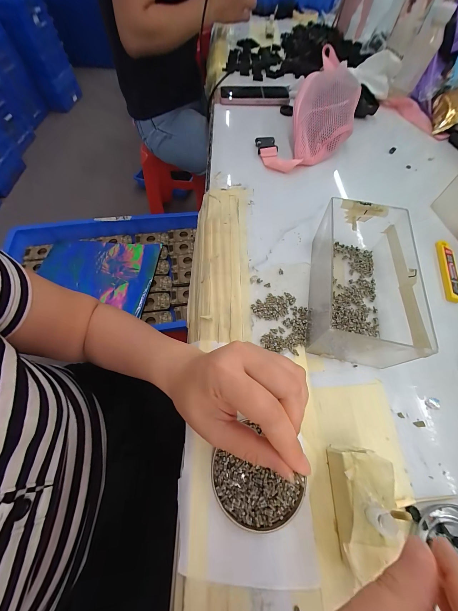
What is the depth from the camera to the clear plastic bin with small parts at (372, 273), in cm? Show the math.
Edges: (371, 203), (371, 367)
Real size parallel to the image plane: about 19.1 cm
Apparent size = 367 - 203 = 164 px
Focal length: about 230 px
Depth = focal length * real size / apparent size = 230 * 19.1 / 164 = 26.8 cm
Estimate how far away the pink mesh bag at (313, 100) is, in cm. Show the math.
Edges: (346, 62), (276, 171)
Real size parallel to the image plane: about 24.5 cm
Apparent size = sqrt((346 - 276)^2 + (171 - 62)^2) = 130 px
Depth = focal length * real size / apparent size = 230 * 24.5 / 130 = 43.3 cm
